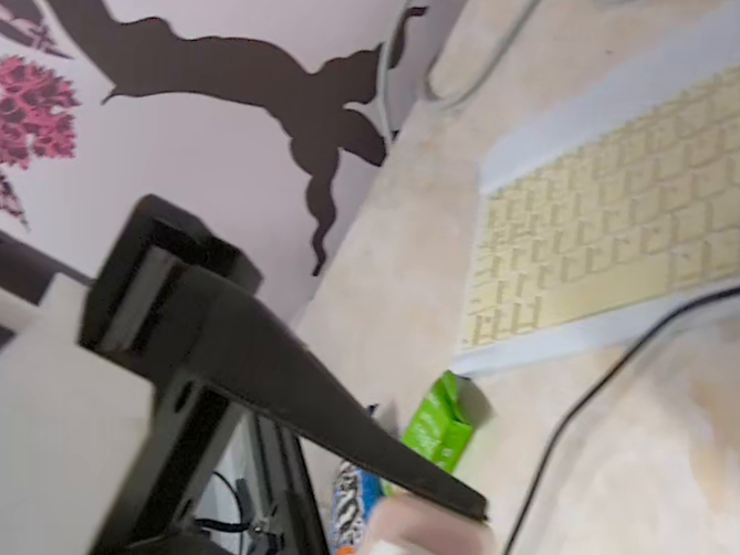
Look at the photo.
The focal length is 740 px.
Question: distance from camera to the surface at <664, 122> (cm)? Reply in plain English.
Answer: Seen from the camera, the surface at <664, 122> lies at a depth of 36.0cm.

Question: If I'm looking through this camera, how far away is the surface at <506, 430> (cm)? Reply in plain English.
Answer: From where the picture was taken, the surface at <506, 430> is about 37.8cm away.

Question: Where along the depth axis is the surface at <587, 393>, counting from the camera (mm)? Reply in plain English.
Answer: The depth of the surface at <587, 393> is 329mm.

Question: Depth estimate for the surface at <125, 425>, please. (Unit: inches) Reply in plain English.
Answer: The distance from the camera to the surface at <125, 425> is 3.9in.

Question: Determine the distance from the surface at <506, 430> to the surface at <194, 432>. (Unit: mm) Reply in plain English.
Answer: The direct distance between the surface at <506, 430> and the surface at <194, 432> works out to 214mm.

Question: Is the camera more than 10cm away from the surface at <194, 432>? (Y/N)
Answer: Y

